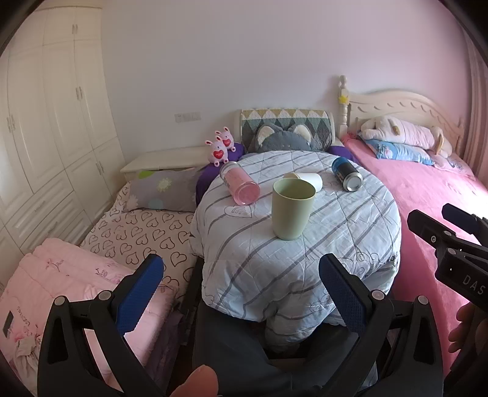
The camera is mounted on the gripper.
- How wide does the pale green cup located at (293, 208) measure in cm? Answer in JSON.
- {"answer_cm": 7.3}
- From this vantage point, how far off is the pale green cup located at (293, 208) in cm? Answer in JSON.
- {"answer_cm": 30.3}
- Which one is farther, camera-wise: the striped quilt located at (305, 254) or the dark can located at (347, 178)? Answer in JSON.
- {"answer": "dark can"}
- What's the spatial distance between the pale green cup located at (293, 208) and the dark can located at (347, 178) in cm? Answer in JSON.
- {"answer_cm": 25.7}
